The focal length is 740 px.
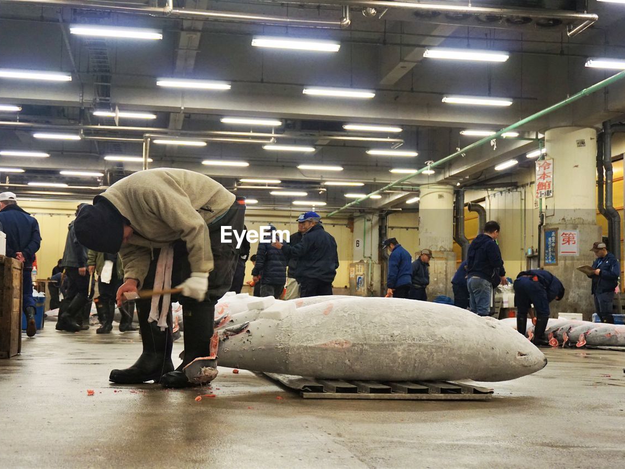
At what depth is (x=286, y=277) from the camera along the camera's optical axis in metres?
12.3

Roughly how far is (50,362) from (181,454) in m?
3.99

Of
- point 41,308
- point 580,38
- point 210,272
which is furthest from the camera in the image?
point 580,38

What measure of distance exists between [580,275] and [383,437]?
48.9 ft

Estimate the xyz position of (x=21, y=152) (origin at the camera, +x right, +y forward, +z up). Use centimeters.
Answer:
(-948, 2390, 268)

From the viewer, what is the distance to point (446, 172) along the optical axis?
84.5 ft

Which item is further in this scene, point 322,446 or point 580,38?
point 580,38

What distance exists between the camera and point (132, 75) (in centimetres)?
1737

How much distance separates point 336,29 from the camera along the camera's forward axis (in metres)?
16.3

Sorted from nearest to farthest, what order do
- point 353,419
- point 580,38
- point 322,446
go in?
1. point 322,446
2. point 353,419
3. point 580,38

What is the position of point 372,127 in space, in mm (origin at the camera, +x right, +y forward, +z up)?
(1646, 20038, 2918)

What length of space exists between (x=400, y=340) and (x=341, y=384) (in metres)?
0.44

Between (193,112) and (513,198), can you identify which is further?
(513,198)

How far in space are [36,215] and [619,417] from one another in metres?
32.3

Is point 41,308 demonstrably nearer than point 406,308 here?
No

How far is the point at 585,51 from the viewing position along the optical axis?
56.5ft

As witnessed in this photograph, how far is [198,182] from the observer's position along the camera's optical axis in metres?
4.27

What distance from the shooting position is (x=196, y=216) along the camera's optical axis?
4.02 metres

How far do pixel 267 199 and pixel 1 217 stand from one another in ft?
83.8

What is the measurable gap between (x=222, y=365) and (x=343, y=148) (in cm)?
2222

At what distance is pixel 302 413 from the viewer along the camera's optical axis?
11.1ft

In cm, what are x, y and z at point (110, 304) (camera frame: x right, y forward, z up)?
(-317, 1153, -110)

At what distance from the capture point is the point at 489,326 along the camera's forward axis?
4.60 m
